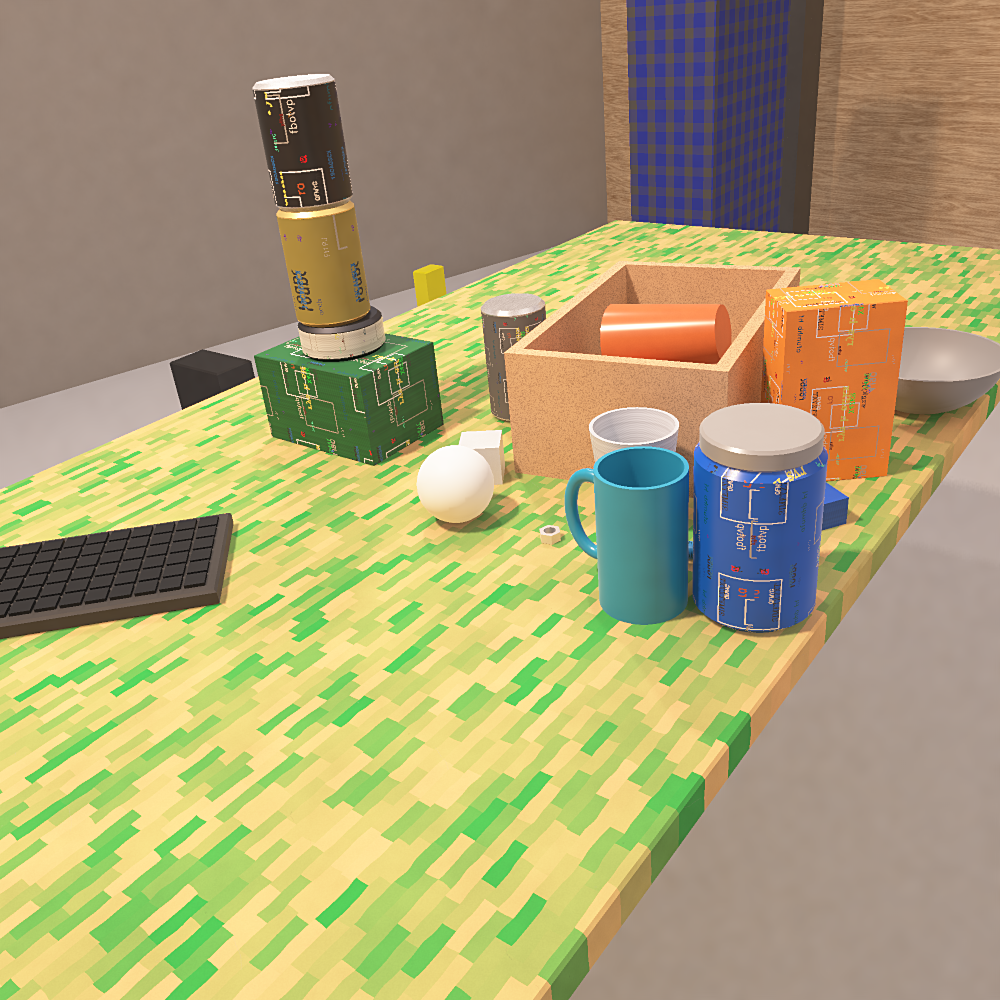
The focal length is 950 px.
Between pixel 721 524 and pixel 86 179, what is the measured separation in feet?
11.44

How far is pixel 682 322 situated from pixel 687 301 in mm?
190

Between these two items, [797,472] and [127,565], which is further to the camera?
[127,565]

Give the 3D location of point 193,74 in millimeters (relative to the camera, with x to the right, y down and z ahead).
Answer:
(-1149, -1595, 3565)

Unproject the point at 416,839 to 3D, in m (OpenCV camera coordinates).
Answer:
(-0.046, 0.187, 0.525)

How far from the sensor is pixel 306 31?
3769mm

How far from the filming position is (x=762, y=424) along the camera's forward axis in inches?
24.57

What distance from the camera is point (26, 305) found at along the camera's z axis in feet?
11.41

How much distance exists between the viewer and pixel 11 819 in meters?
0.56

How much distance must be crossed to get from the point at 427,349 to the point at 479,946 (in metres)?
0.63

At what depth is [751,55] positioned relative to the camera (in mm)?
2115

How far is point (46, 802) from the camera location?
0.57m

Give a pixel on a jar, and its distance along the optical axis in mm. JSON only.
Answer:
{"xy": [758, 515], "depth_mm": 607}

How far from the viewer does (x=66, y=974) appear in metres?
0.47

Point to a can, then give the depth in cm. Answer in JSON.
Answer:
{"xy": [303, 142], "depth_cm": 84.8}

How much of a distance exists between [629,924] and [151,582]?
97.5cm

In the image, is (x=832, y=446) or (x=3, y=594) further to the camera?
(x=832, y=446)

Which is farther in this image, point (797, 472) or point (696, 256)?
point (696, 256)

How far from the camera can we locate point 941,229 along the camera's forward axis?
365.2cm
